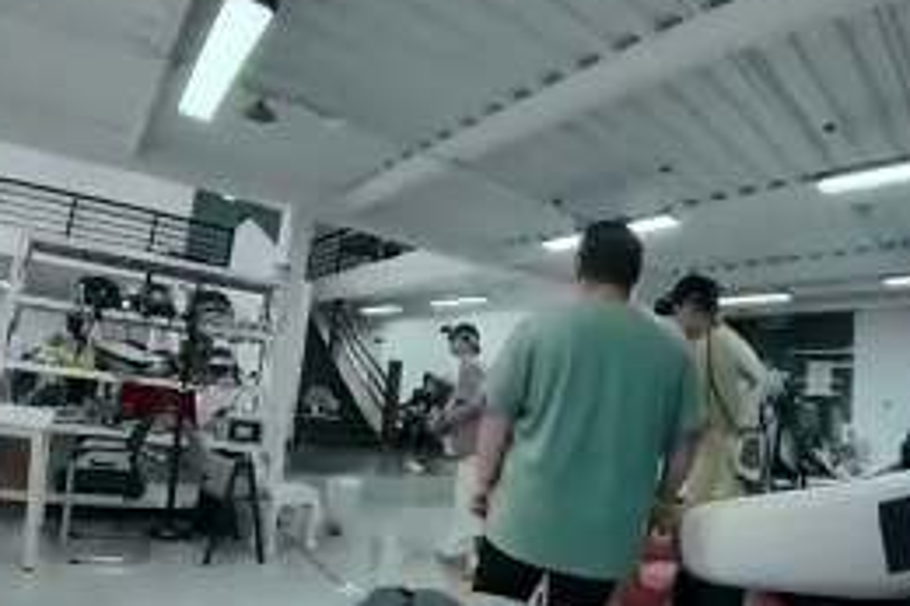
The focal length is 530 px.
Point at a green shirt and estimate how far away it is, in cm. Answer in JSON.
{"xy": [586, 425], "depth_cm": 133.7}
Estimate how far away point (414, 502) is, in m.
5.229
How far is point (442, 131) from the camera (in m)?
3.474
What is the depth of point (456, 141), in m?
3.462
